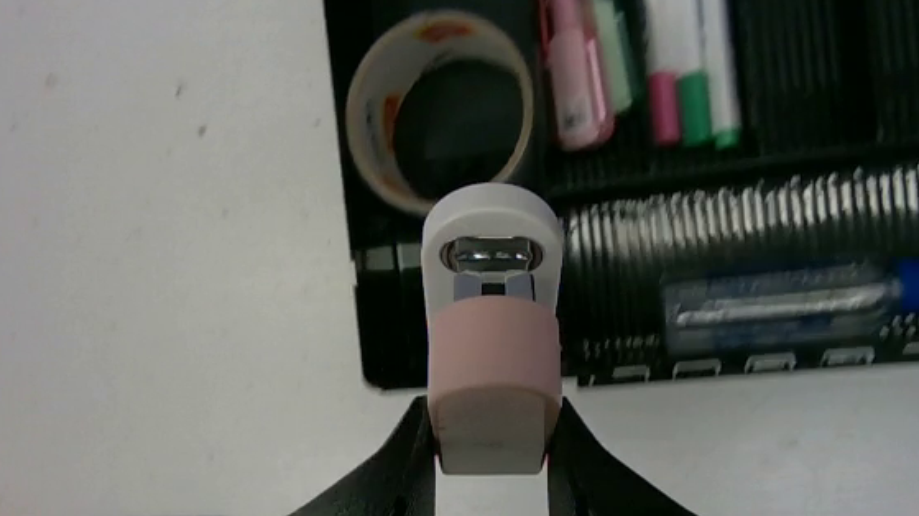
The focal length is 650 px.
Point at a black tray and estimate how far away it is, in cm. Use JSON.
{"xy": [873, 20], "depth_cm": 25.9}
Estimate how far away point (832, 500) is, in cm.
28.2
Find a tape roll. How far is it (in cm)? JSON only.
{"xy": [431, 38], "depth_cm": 28.1}
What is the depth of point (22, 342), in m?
0.39
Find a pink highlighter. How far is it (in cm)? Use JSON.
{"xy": [584, 120], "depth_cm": 27.2}
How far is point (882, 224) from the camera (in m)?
0.26
